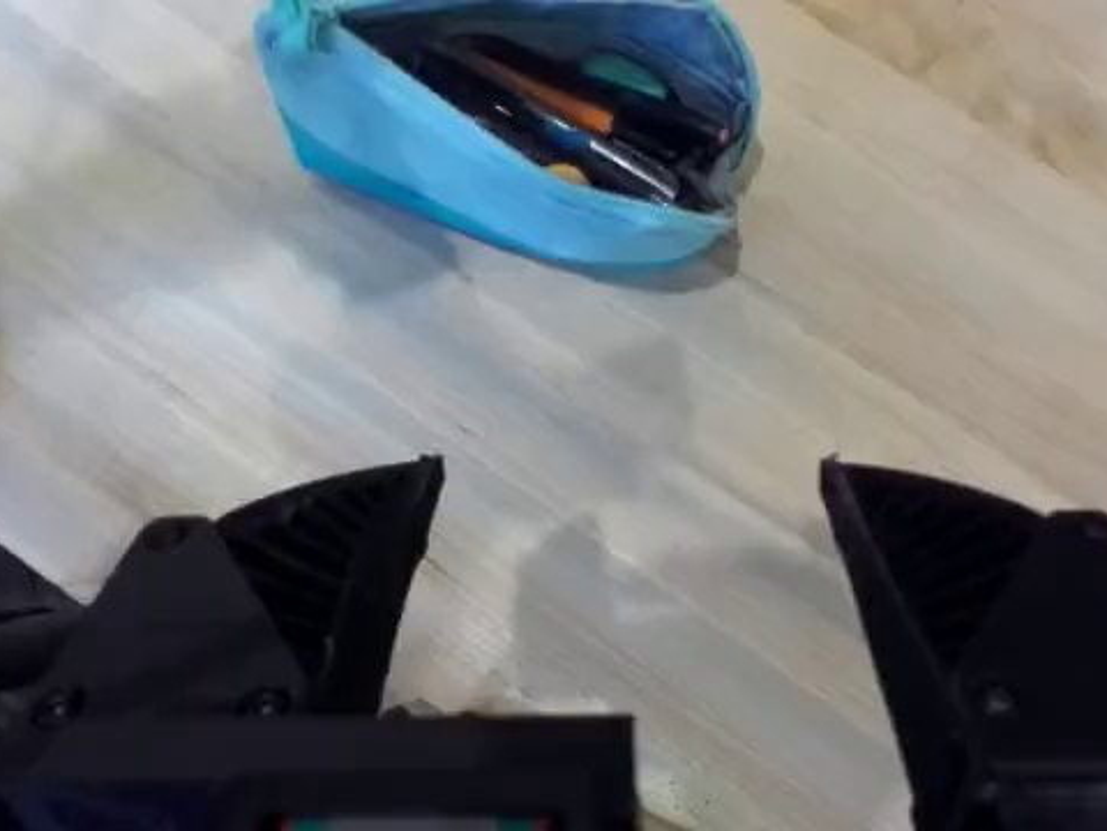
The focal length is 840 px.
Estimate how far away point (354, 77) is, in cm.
35.3
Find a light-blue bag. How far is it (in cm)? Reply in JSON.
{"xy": [386, 139], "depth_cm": 37.9}
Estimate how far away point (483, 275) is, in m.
0.426
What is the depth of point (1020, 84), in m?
0.429
